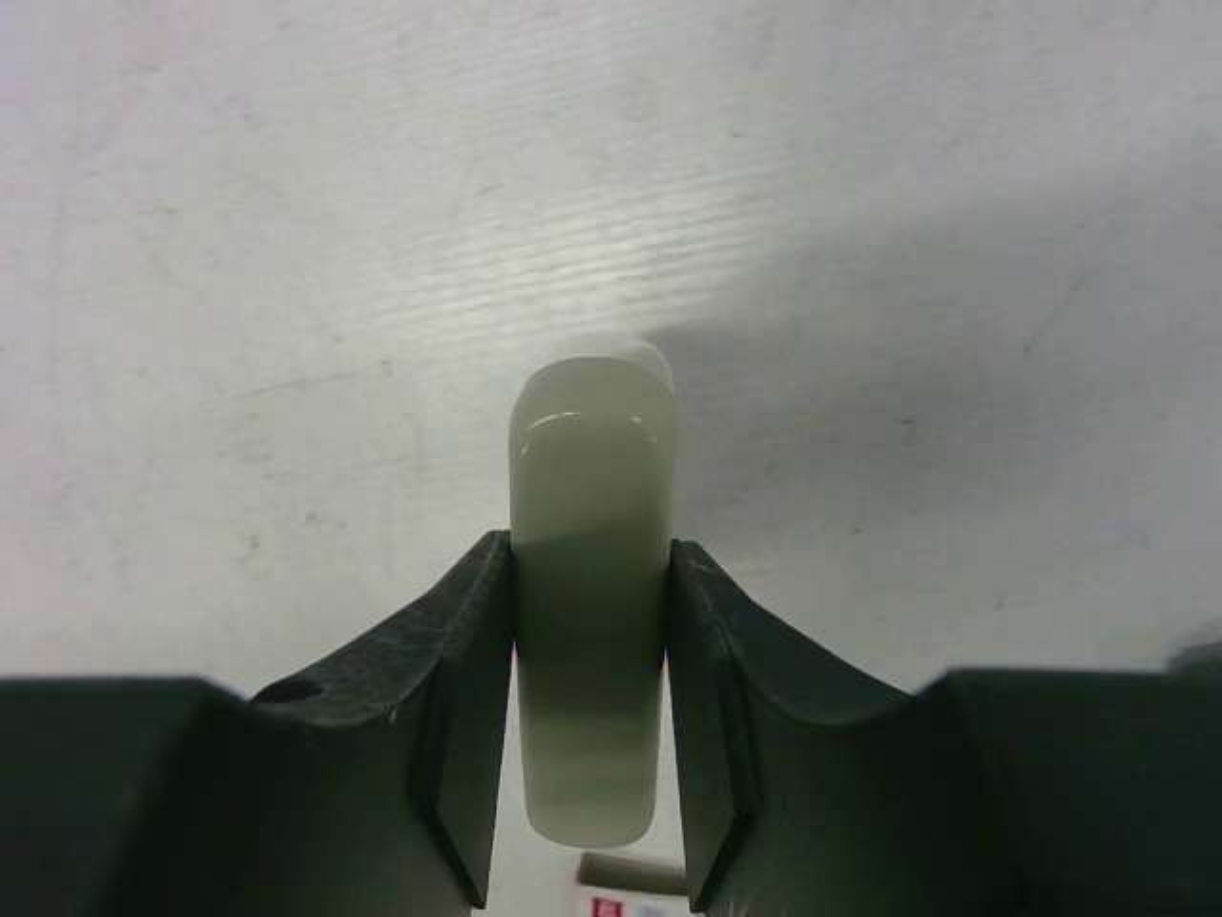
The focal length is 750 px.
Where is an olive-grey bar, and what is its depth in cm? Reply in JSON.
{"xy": [589, 633], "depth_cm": 13.4}
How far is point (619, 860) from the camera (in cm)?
24.3
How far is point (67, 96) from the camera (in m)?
0.22
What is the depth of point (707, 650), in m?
0.09
